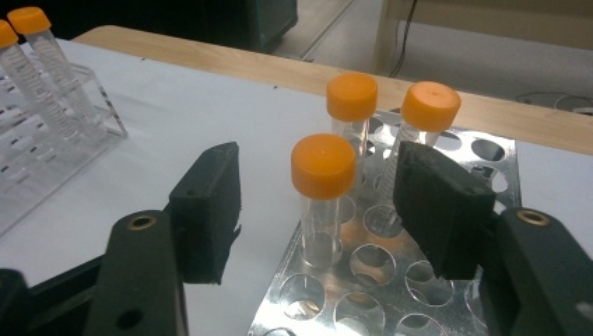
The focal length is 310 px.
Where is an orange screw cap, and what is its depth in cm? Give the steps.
Pixel: (431, 105)
Edge pixels: (406, 97), (453, 115)
Span in the image = √((453 − 406)² + (115 − 97)²) = 50 px
Physical span ≈ 1.9 cm
Depth = focal length × physical span / span in the image = 310 × 1.9 / 50 = 11.8 cm
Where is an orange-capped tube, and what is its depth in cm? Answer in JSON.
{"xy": [322, 157], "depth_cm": 9.4}
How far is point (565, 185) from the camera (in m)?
0.254
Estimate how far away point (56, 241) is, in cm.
22.4
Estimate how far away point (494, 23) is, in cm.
118.0
